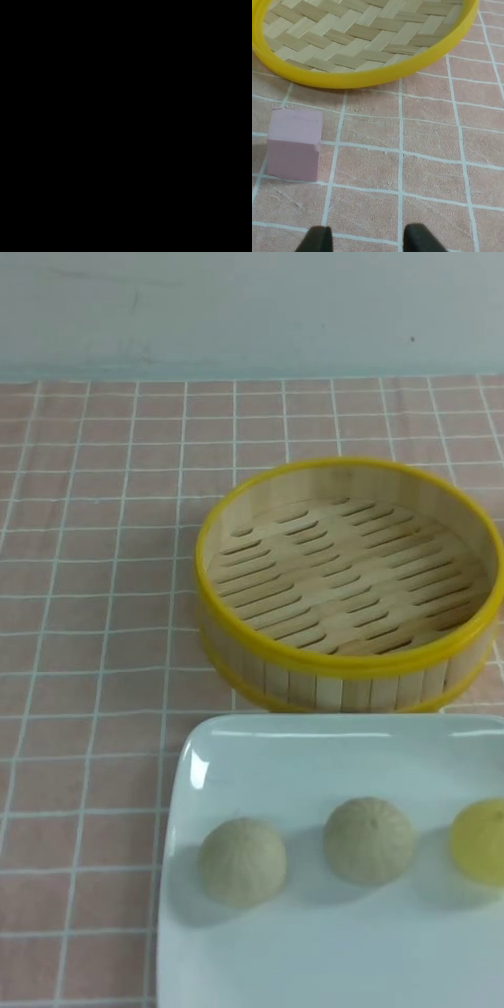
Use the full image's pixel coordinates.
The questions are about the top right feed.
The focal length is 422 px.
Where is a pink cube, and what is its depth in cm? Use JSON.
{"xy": [294, 143], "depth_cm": 26.5}
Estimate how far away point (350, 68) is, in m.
0.377
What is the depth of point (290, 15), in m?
0.432
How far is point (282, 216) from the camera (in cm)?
26.5
